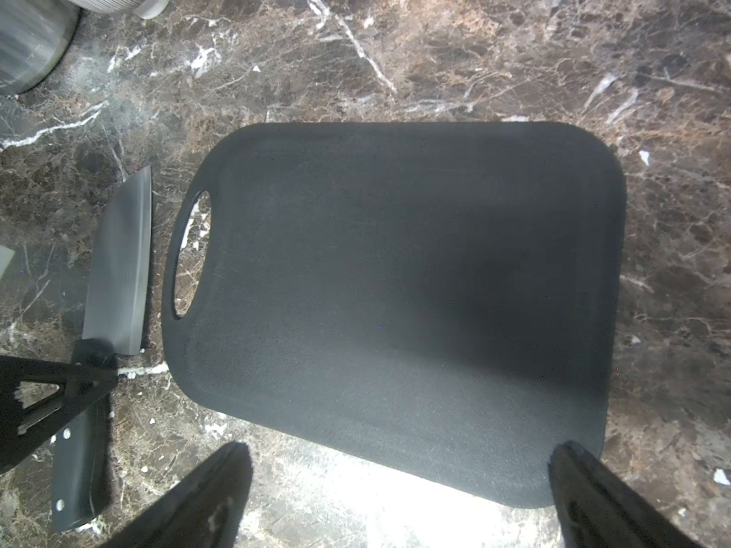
Operator: For the next grasp on the knife located at (118, 266), shift left or shift right?
Robot: left
Operator: I want to know how far the knife located at (118, 266) is from the camera. (in centimetres)
Robot: 26.1 cm
